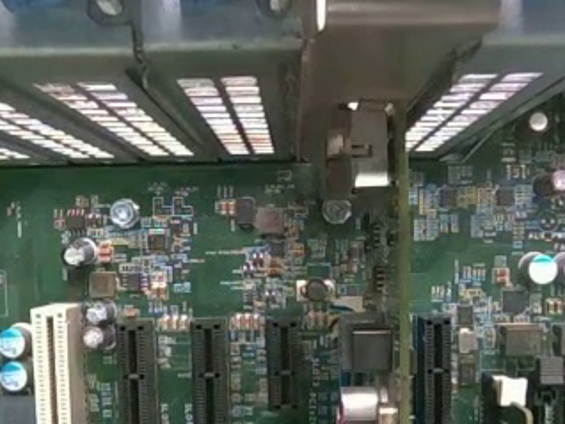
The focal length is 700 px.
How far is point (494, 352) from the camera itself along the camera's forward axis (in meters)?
0.192

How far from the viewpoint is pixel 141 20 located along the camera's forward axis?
0.088m

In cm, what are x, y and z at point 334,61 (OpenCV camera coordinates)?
(0.7, -1.9, 9.5)

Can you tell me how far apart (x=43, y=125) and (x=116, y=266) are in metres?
0.069

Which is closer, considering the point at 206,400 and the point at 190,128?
the point at 190,128

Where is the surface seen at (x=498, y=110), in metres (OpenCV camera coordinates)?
(0.039, -0.018, 0.129)

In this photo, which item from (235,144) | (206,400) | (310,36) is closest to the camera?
(310,36)

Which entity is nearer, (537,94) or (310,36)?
(310,36)

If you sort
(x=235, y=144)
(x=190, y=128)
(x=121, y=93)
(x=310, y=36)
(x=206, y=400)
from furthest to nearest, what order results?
(x=206, y=400), (x=235, y=144), (x=190, y=128), (x=121, y=93), (x=310, y=36)

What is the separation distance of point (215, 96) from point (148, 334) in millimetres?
96

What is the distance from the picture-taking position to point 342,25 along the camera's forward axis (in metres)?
0.084

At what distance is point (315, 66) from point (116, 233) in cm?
11.5

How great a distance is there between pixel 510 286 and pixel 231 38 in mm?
132

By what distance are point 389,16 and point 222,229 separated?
0.393 ft

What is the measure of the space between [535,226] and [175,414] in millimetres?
114

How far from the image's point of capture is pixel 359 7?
0.083 m

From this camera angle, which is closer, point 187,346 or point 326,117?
point 326,117

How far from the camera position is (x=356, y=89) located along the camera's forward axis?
0.352ft

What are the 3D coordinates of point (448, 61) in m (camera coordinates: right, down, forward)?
(0.022, -0.020, 0.097)

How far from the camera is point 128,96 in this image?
0.373 feet

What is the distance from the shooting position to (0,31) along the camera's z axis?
0.089m

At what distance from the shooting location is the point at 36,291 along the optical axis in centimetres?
19.6

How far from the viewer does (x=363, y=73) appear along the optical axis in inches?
3.94
